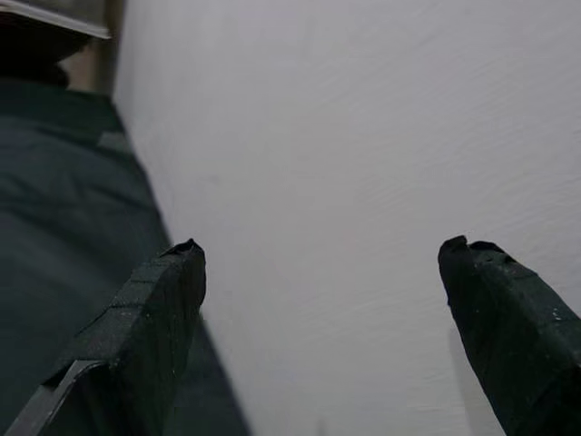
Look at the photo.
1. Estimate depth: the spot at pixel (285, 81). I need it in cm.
23.5 centimetres
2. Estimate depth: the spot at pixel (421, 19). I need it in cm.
15.8 centimetres
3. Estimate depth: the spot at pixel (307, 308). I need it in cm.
22.3 centimetres
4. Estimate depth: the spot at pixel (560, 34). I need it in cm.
11.7 centimetres
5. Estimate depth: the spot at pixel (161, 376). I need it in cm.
7.3 centimetres
